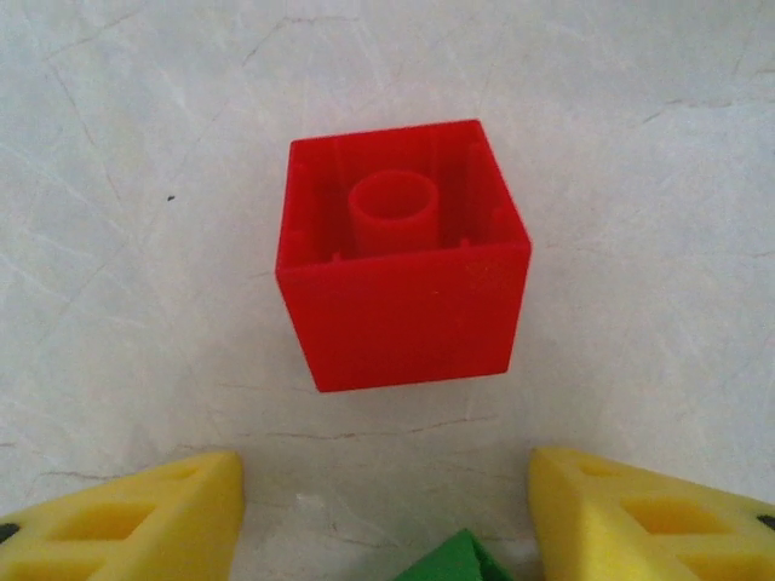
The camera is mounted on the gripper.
How far across, left or right, is the upturned red brick at pixel (403,291) from the jaws? 0.2cm to the right
Find the depth of the green scrap at pixel (466,558). 8.6cm
What left/right and up/down correction puts the green scrap at pixel (466,558) dead ahead of the jaws? 1.5cm to the right and 0.9cm down
how far is the upturned red brick at pixel (403,291) off the gripper line vertically in the hand cam 4.5cm up
